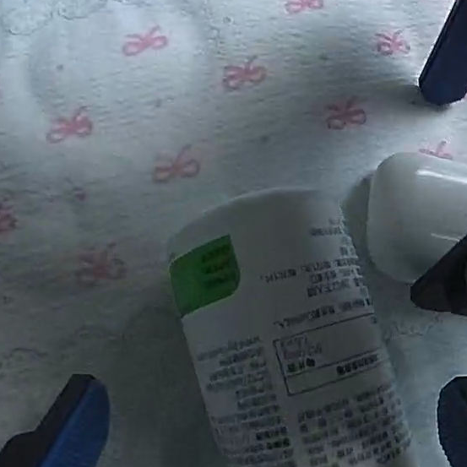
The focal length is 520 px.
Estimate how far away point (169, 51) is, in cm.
16.6
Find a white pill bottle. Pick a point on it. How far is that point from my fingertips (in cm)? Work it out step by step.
Where the fingertips would meet: pixel (274, 392), depth: about 12.9 cm
White pill bottle: pixel (266, 271), depth: about 11.4 cm
Forward = object depth - fingertip depth = 11.4 - 12.9 = -1.5 cm
Right of the fingertips: about -0.2 cm
Down from the fingertips: about -3.2 cm
Total distance = sqrt(forward^2 + right^2 + down^2) = sqrt((-1.5)^2 + (-0.2)^2 + (-3.2)^2) = 3.5 cm
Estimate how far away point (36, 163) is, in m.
0.150
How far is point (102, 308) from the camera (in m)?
0.146
